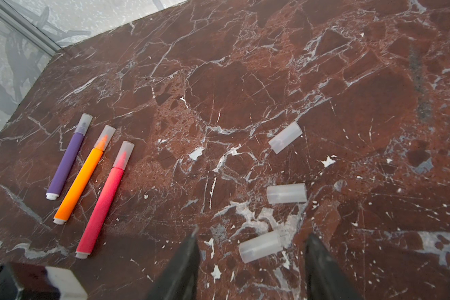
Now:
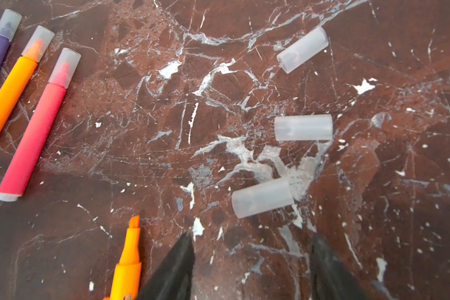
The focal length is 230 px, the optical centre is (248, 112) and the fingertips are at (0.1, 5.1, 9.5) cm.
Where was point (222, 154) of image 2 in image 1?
[233, 215]
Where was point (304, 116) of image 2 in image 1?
[287, 185]
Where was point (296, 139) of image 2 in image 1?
[283, 202]
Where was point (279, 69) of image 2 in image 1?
[271, 150]
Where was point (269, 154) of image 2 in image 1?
[265, 213]
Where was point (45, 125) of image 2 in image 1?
[109, 199]
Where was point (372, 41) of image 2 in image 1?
[332, 128]
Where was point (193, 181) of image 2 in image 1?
[213, 237]
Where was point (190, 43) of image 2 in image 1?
[210, 133]
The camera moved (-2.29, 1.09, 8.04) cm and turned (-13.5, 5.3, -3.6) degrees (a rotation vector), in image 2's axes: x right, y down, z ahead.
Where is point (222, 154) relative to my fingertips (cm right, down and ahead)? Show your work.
Same point in image 1: (233, 215)
Lens distortion: small
Without the rotation = (233, 215) rotated by (13.5, -5.3, 3.6) degrees = (209, 154)
Shift in x = 209 - 222 = -13 px
Pixels from centre = 209 - 248 = -39 px
Depth = (focal length × move right - pixels from centre × move ahead) / shift = (230 × (-2.29) - (-39) × 8.04) / (-13) = (-526.7 - (-313.56)) / (-13) = -213.14 / (-13) = 16.4 cm
Right of the camera ≈ -1.9 cm
Down from the camera ≈ 2.8 cm
Offset = (right, down, depth) - fingertips = (-1.9, 2.8, 16.4) - (0.1, 5.1, 9.5) = (-2.0, -2.3, 6.9) cm
If I closed now, would that point be between the fingertips? no
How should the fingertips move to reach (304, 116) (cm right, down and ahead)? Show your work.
Same point in image 1: (287, 185)
Lens distortion: small
Without the rotation = (287, 185) rotated by (13.5, -5.3, 3.6) degrees = (261, 130)
Shift in x = 261 - 304 = -43 px
Pixels from centre = 261 - 248 = 13 px
Depth = (focal length × move right - pixels from centre × move ahead) / shift = (230 × (-2.29) - 13 × 8.04) / (-43) = (-526.7 - 104.52) / (-43) = -631.22 / (-43) = 14.7 cm
Right of the camera = (x - centre x) × depth / focal length = (304 - 248) × 14.7 / 230 = 3.6 cm
Down from the camera = (y - centre y) × depth / focal length = (116 - 112) × 14.7 / 230 = 0.3 cm
Offset = (right, down, depth) - fingertips = (3.6, 0.3, 14.7) - (0.1, 5.1, 9.5) = (3.5, -4.8, 5.2) cm
If I closed now, would that point be between the fingertips? no
